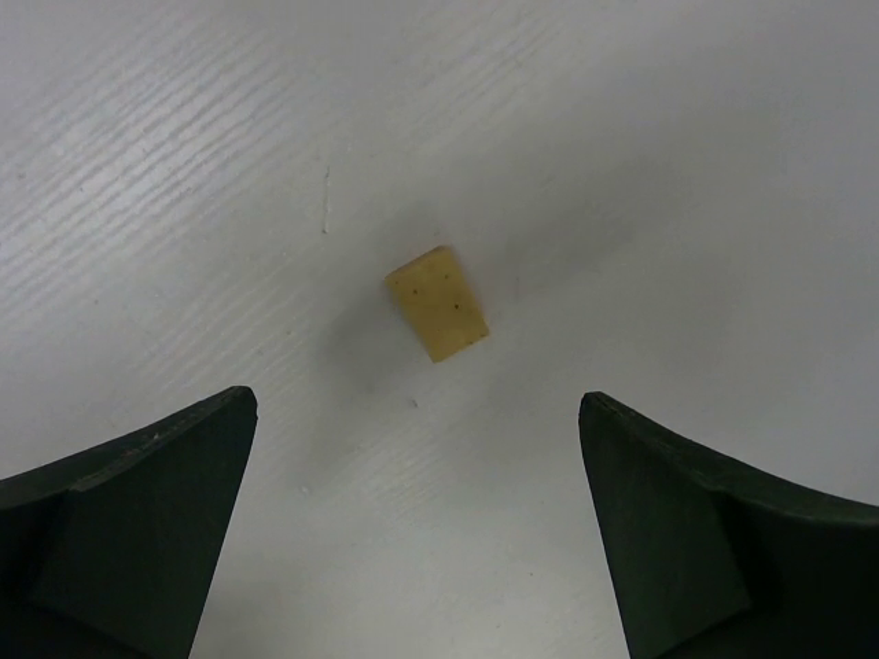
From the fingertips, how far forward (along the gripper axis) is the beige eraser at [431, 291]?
0.035 m
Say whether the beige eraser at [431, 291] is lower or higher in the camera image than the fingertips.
higher
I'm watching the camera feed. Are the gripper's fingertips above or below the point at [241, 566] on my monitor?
above
